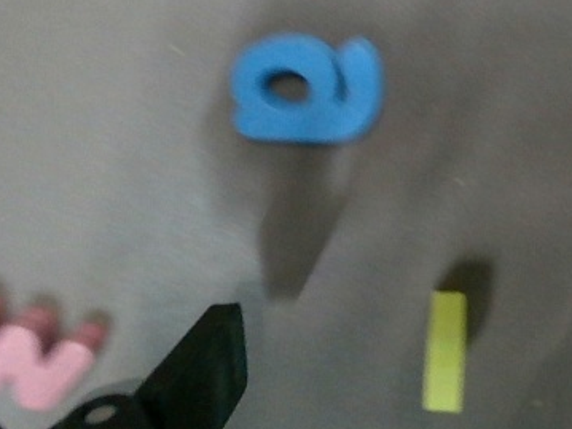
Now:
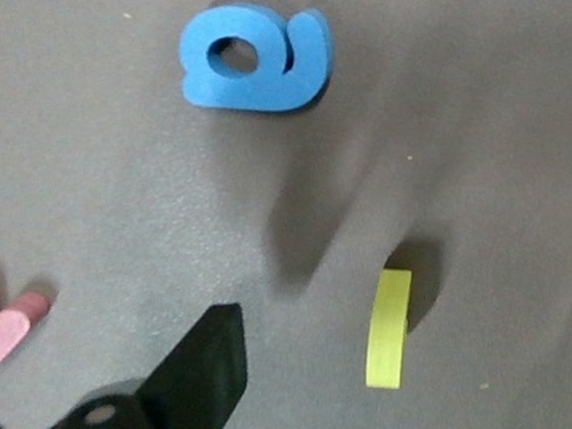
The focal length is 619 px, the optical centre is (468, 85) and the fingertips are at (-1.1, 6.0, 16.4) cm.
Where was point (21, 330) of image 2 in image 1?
[84, 362]
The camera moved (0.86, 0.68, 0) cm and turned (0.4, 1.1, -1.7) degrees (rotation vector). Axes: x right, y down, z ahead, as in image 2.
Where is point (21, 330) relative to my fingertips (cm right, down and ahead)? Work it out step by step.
In image 1: (84, 362)
Lens distortion: small
Without the rotation = (84, 362) rotated by (-0.4, -1.1, 1.7) degrees = (58, 359)
Shift in x = 58 − 21 = 37 px
Pixels from centre = 58 − 468 = -410 px
Depth = (focal length × move right − pixels from centre × move ahead) / shift = (619 × 0.86 − (-410) × 0) / 37 = (532.34 − 0) / 37 = 532.34 / 37 = 14.4 cm
Right of the camera ≈ -10.6 cm
Down from the camera ≈ 5.8 cm
From the fingertips = (right, down, depth) − fingertips = (-10.6, 5.8, 14.4) − (-1.1, 6.0, 16.4) = (-9.5, -0.2, -2.0) cm
Between the fingers? no
